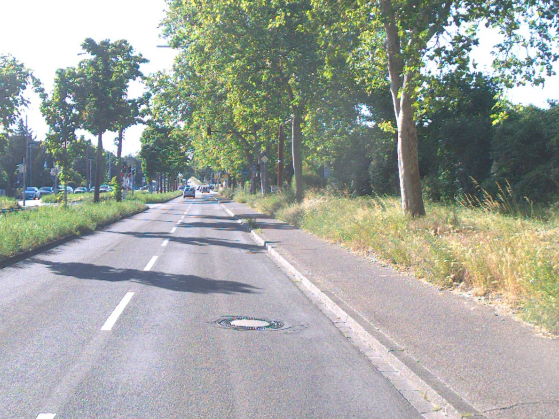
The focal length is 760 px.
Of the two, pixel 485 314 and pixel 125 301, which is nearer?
pixel 485 314

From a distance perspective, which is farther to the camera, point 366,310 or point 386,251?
point 386,251

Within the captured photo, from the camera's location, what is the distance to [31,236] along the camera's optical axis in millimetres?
17266

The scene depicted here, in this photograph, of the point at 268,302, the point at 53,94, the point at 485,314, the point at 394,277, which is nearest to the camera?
the point at 485,314

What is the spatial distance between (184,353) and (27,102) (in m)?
12.5

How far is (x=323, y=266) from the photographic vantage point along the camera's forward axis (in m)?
14.4

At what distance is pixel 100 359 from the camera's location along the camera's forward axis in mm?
6670

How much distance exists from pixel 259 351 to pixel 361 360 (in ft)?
3.24

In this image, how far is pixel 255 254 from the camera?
1808cm

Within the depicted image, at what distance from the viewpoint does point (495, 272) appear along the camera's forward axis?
10107 mm

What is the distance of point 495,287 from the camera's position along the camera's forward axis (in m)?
10.2

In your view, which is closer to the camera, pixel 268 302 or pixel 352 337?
pixel 352 337

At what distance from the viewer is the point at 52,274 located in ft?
42.1

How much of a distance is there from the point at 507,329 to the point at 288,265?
309 inches

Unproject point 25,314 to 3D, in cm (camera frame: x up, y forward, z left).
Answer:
(-119, 887, 302)

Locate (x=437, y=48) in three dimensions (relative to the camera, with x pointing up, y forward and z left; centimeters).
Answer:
(280, 1394, -285)

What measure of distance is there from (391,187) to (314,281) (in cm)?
3077

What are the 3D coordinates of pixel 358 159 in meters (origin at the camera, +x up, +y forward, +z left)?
(2.97, 48.07, -4.91)

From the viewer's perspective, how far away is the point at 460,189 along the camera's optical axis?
30657 mm

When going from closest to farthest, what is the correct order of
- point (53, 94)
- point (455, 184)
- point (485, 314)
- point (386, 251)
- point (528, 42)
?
point (485, 314) < point (386, 251) < point (528, 42) < point (53, 94) < point (455, 184)

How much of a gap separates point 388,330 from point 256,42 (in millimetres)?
25094

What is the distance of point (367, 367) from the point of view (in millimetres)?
6717

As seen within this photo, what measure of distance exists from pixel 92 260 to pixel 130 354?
8904mm
